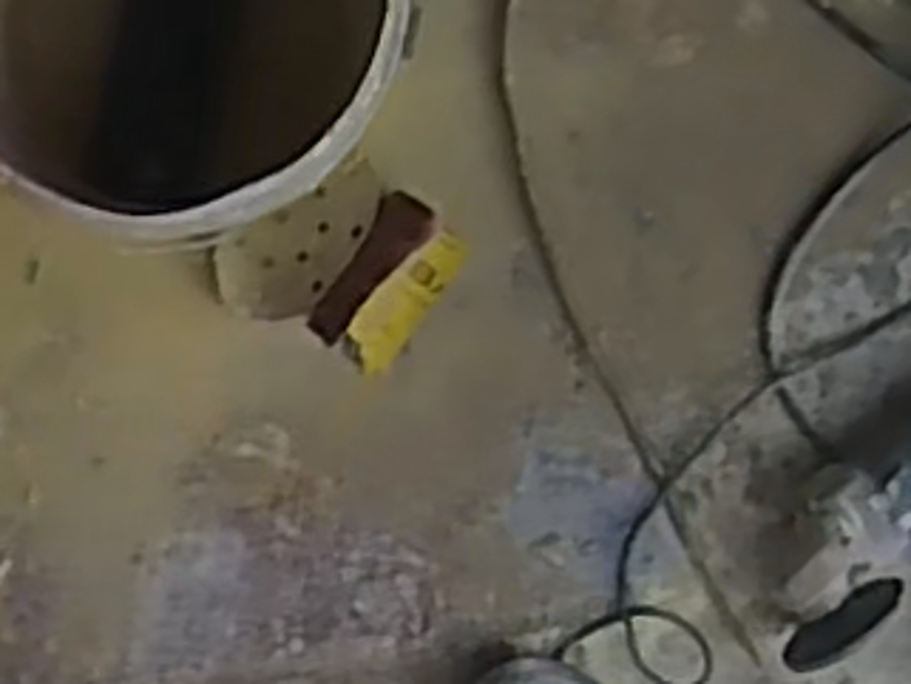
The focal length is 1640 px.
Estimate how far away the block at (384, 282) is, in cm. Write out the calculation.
Edges: (425, 202), (329, 346)
True size ≈ 11.4 cm
Size in pixels = √((425 − 329)² + (346 − 202)²) = 173 px
Depth = focal length × true size / size in pixels = 1640 × 11.4 / 173 = 108.1 cm
